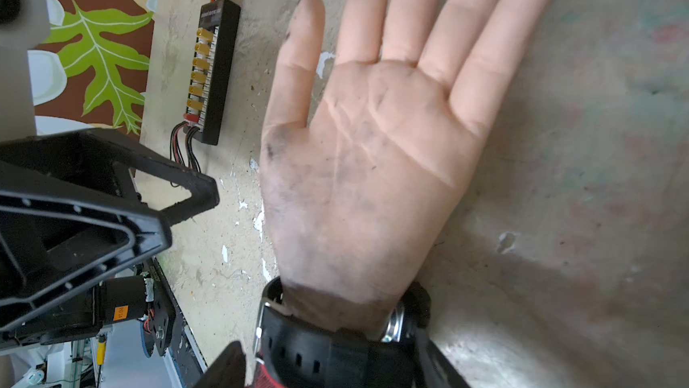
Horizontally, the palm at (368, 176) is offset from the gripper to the right.
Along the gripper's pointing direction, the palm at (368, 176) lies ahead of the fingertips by 0.032 m.
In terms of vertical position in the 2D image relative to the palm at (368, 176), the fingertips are further down.
